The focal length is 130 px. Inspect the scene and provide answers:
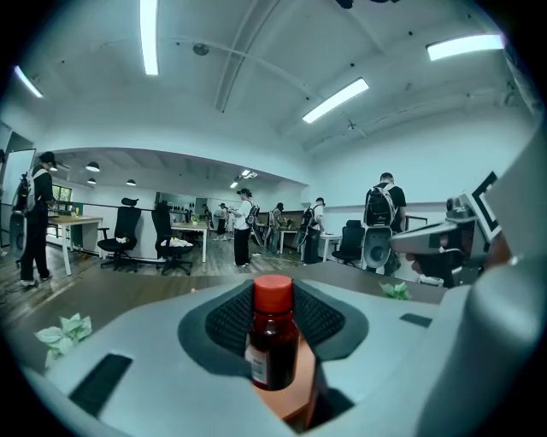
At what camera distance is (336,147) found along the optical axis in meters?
2.987

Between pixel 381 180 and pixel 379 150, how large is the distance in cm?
127.3

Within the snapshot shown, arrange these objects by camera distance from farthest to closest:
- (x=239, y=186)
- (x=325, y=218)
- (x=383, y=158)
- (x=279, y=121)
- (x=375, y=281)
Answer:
(x=239, y=186) → (x=325, y=218) → (x=279, y=121) → (x=383, y=158) → (x=375, y=281)

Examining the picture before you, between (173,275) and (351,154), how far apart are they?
4331mm

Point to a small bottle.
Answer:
(273,339)

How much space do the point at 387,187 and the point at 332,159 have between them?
2.220m

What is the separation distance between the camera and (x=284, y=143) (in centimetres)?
313.9

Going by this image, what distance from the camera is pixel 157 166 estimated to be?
3.590m

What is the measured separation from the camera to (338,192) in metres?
2.970

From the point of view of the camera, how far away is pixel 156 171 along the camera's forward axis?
3607 millimetres

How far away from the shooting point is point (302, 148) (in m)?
3.434

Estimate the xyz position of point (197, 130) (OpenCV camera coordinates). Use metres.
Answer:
(-1.561, -1.805, 2.111)

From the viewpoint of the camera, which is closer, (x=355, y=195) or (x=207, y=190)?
(x=355, y=195)

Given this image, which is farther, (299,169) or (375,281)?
(299,169)

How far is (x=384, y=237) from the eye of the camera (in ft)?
3.755

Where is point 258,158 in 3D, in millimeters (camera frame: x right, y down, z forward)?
(-339, -1389, 2824)

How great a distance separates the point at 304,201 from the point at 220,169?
11.241 ft

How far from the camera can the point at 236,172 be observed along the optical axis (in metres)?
4.865
